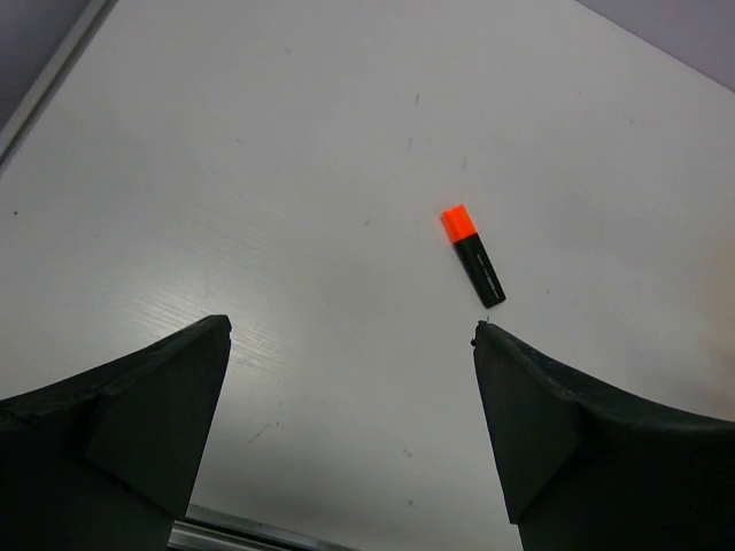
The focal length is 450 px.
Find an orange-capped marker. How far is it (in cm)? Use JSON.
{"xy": [473, 256], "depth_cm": 43.5}
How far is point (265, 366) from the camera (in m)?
0.37
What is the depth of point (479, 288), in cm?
43.8
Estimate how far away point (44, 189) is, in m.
0.35
